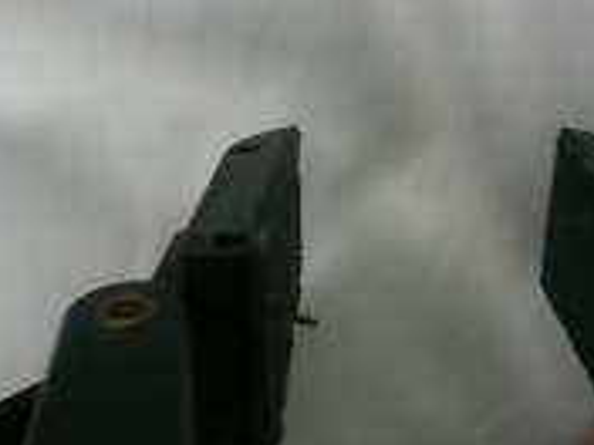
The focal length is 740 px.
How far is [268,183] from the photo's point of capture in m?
0.09

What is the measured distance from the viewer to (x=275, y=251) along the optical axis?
3.24 inches

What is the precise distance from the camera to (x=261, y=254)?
0.246ft

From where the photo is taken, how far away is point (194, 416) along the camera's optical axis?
6.0 cm

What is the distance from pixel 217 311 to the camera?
0.248ft

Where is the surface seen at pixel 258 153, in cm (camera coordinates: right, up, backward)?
(-0.5, 0.9, -9.7)

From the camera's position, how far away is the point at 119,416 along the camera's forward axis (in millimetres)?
59

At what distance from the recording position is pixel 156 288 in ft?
0.24

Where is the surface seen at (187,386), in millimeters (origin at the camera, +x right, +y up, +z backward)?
(-9, -13, -62)

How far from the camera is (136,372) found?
6.4 cm

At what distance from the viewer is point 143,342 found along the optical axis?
0.220 ft

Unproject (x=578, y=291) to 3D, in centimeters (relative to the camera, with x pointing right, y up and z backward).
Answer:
(3.6, -0.9, -9.1)
